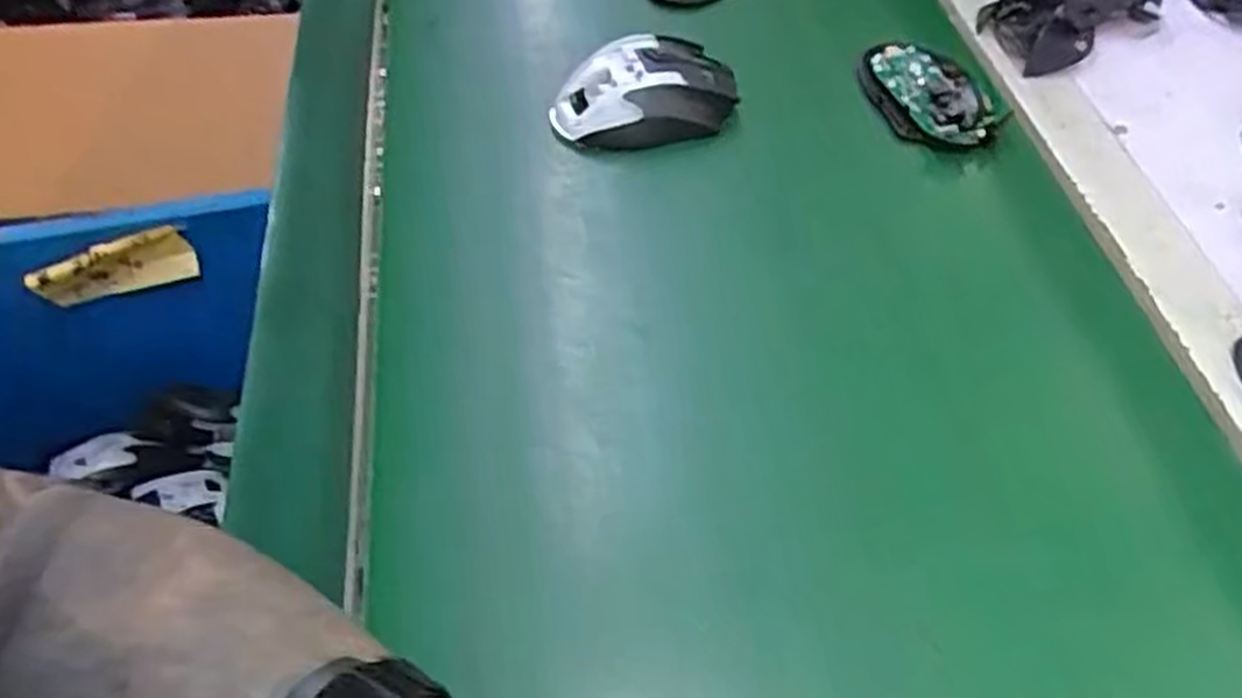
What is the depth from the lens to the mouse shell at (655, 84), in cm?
55.2
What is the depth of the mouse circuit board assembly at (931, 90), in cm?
58.0
